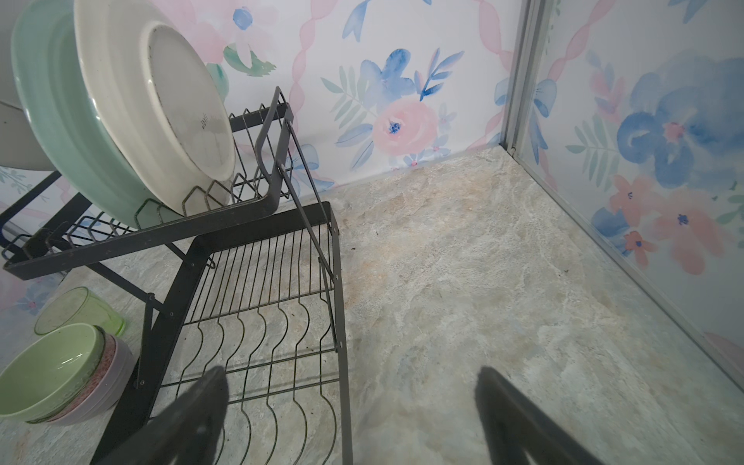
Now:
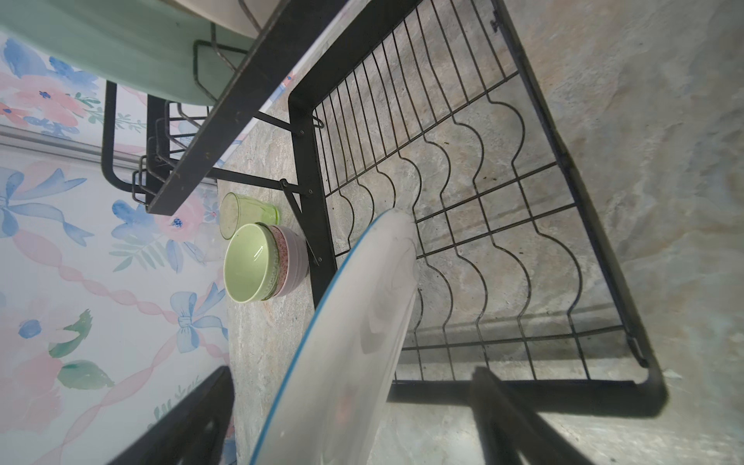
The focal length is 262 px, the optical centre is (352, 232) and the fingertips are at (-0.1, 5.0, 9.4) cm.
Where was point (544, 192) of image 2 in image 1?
[335, 367]
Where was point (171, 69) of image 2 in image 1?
[123, 204]
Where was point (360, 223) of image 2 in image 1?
[203, 359]
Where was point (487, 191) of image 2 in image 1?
[301, 356]
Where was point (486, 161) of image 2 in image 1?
[310, 336]
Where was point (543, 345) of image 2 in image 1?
out of view
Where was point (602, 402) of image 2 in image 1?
out of view
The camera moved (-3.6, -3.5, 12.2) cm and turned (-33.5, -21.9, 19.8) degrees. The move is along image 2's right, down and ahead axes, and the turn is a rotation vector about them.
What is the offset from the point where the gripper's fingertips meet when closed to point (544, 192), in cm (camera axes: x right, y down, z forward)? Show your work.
Match in image 1: (335, 367)
Lens distortion: small
Without the rotation = (335, 367) rotated by (33.5, 21.9, -19.8) degrees = (455, 188)
Disparity in x = 455 - 544 = -89 px
Pixels from centre = 455 - 352 = 103 px
Depth = (focal length * move right - pixels from centre * move ahead) / disparity = (262 * (-3.6) - 103 * 12.2) / (-89) = (-943.2 - 1256.6) / (-89) = -2199.8 / (-89) = 24.7 cm
Right of the camera ~ 18.3 cm
Down from the camera ~ -3.6 cm
From the fingertips = (right, down, depth) - fingertips = (18.3, -3.6, 24.7) - (-0.1, 5.0, 9.4) = (18.4, -8.6, 15.3) cm
Between the fingers? no
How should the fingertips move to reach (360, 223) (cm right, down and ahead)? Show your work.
Match in image 1: (203, 359)
Lens distortion: small, but non-square pixels can throw off triangulation
Depth by eye ~ 35.6 cm
Right of the camera = (x - centre x) * depth / focal length = (360 - 352) * 35.6 / 262 = 1.1 cm
Down from the camera = (y - centre y) * depth / focal length = (223 - 232) * 35.6 / 262 = -1.2 cm
From the fingertips = (right, down, depth) - fingertips = (1.1, -1.2, 35.6) - (-0.1, 5.0, 9.4) = (1.2, -6.2, 26.2) cm
Between the fingers? no
